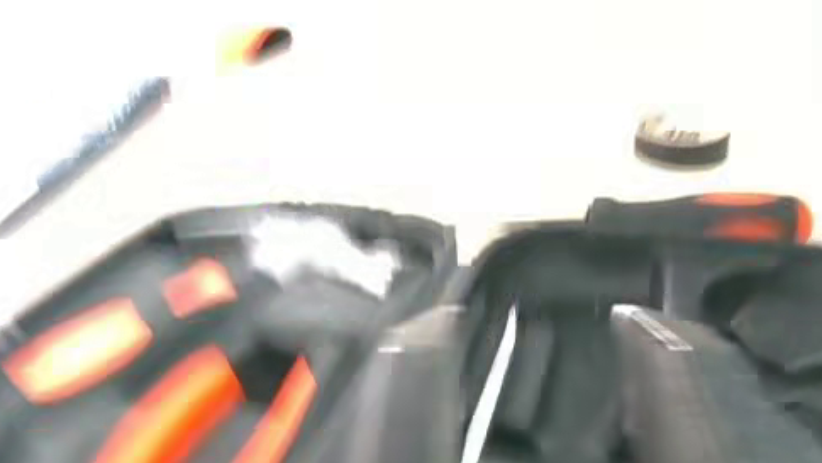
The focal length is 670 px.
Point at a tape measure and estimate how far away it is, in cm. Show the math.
Pixel: (661, 141)
Endpoints: (636, 133), (726, 156)
Size in the image = sqrt((726 - 636)^2 + (156 - 133)^2) = 93 px
Real size: about 4.9 cm
Depth = focal length * real size / size in the image = 670 * 4.9 / 93 = 35.3 cm
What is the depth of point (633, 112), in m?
0.410
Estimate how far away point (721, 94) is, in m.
0.423
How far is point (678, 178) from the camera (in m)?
0.333
